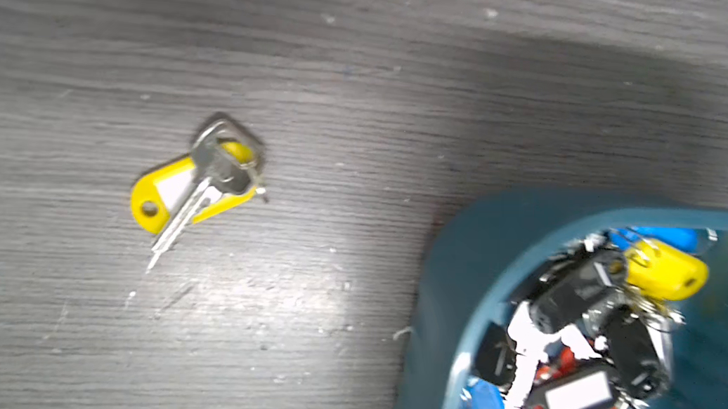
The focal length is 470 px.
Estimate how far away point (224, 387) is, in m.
0.204
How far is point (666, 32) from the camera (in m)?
0.190
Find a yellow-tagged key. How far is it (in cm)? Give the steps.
Pixel: (669, 276)
Edges: (651, 297), (673, 248)
Size in pixels = sqrt((673 - 651)**2 + (297 - 248)**2) = 54 px
Actual size ~ 2.4 cm
Depth = focal length * actual size / size in pixels = 470 * 2.4 / 54 = 20.9 cm
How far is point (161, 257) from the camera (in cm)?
18.2
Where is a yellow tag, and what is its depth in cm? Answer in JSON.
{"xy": [159, 191], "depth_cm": 17.2}
